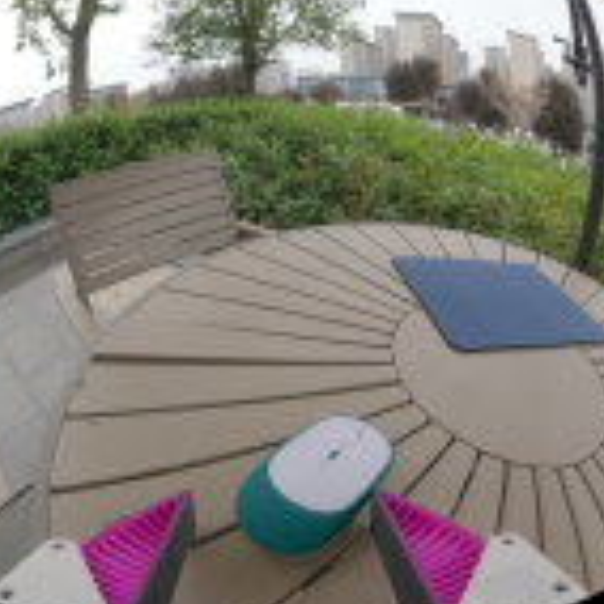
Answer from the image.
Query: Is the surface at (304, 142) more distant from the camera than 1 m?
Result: yes
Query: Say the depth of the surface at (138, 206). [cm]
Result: Around 83.9 cm.
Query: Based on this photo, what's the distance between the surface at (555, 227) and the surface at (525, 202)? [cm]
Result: Somewhere around 17.7 cm.
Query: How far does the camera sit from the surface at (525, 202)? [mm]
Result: The depth is 1392 mm.
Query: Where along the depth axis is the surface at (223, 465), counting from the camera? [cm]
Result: Looks like 20.6 cm.
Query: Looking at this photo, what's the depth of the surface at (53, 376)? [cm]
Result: Somewhere near 134.5 cm.
